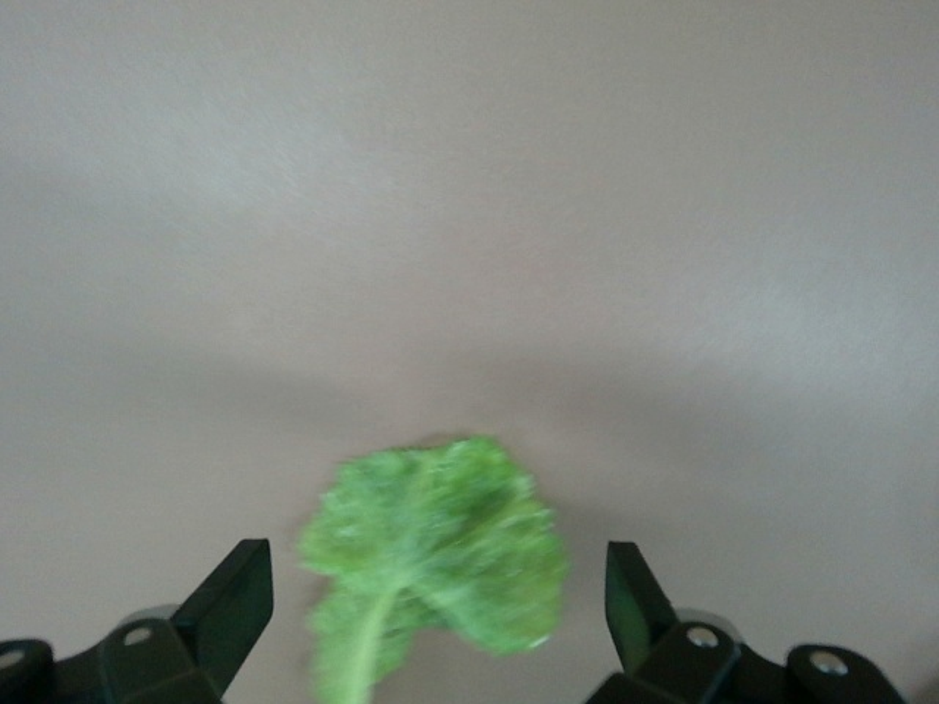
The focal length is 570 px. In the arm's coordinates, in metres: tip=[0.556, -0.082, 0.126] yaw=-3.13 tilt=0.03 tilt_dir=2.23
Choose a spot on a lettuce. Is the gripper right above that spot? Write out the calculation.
Lettuce: at (435, 536)
Spot straight below the gripper: (448, 456)
Gap right in the image ≈ -0.007 m
Gap up in the image ≈ -0.037 m
Image right, in the arm's axes = (cos(yaw), sin(yaw)) = (cos(-3.13), sin(-3.13)) = (-1.000, -0.012)
Image up, in the arm's axes = (-sin(yaw), cos(yaw)) = (0.012, -1.000)
Move = gap right * image right + gap up * image up = -0.007 * (-1.000, -0.012) + (-0.037) * (0.012, -1.000) = (0.007, 0.037) m
Goal = tip + move = (0.556, -0.082) + (0.007, 0.037) = (0.563, -0.045) m
Distance to move = sqrt(0.007^2 + 0.037^2) = 0.038 m
Lined up (within 0.02 m)? 0.038 >= 0.02, so no
